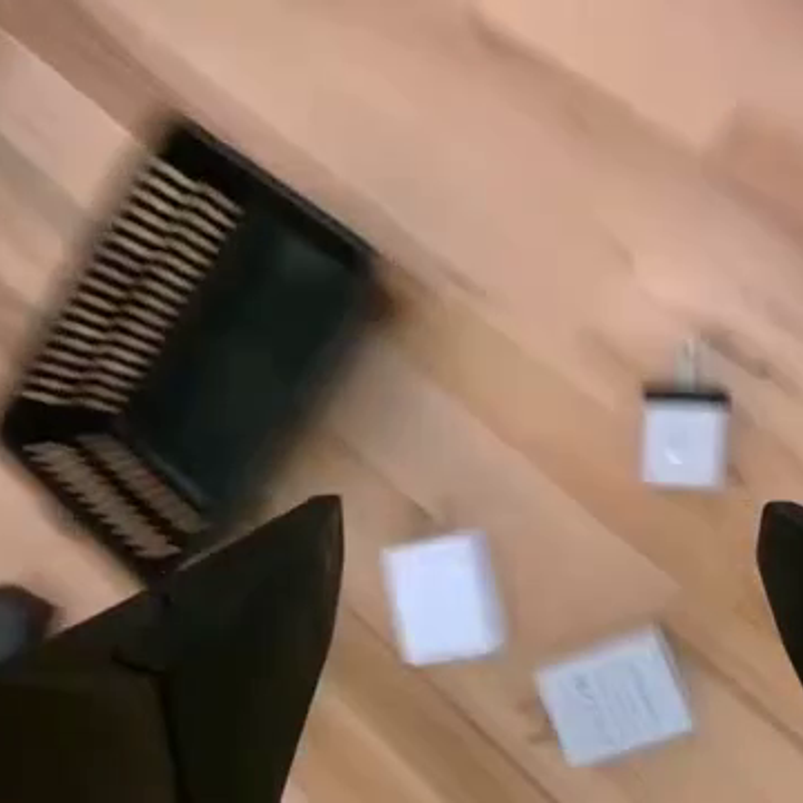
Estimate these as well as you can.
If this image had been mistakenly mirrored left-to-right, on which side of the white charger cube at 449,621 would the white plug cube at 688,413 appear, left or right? Left
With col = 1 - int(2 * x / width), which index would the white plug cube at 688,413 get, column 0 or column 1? Column 0
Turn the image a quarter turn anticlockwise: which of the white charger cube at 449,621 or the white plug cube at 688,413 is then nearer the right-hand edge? The white charger cube
